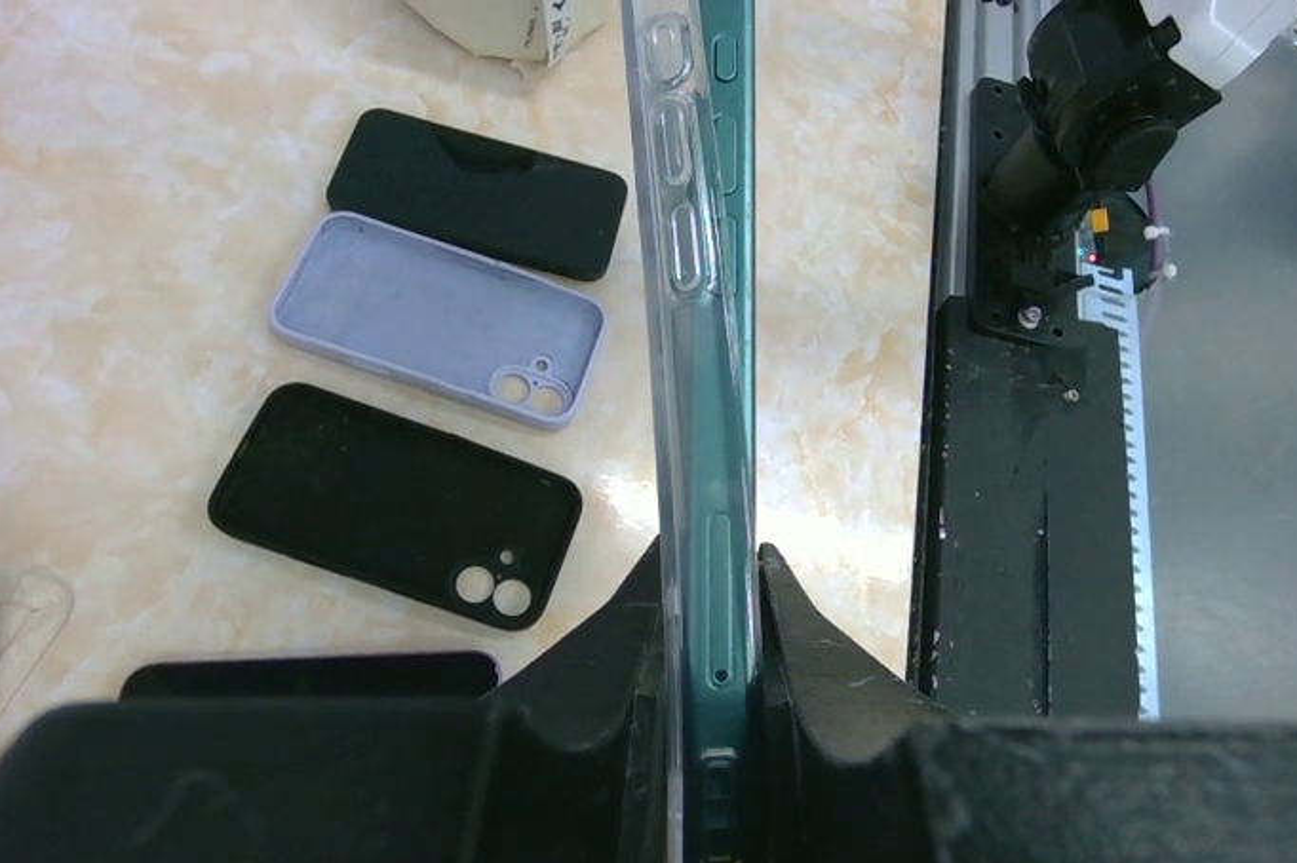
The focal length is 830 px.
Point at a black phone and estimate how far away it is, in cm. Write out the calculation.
Location: (518, 204)
Edge pixels: (341, 156), (617, 233)
Span in pixels = sqrt((617 - 341)^2 + (233 - 156)^2) = 287 px
Physical span: about 14.9 cm
Distance from the camera = focal length * physical span / span in pixels = 830 * 14.9 / 287 = 43.1 cm
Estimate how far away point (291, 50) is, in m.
0.448
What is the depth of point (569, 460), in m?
0.404
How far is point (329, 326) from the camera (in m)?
0.396
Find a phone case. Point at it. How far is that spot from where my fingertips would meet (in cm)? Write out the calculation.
Where the fingertips would meet: at (712, 563), depth: about 14.9 cm
Phone case: at (400, 305), depth: about 40.8 cm
Ahead = object depth - fingertip depth = 40.8 - 14.9 = 25.9 cm
Right of the fingertips: about -15.6 cm
Down from the fingertips: about -9.5 cm
Distance = sqrt(ahead^2 + right^2 + down^2) = sqrt(25.9^2 + (-15.6)^2 + (-9.5)^2) = 31.7 cm
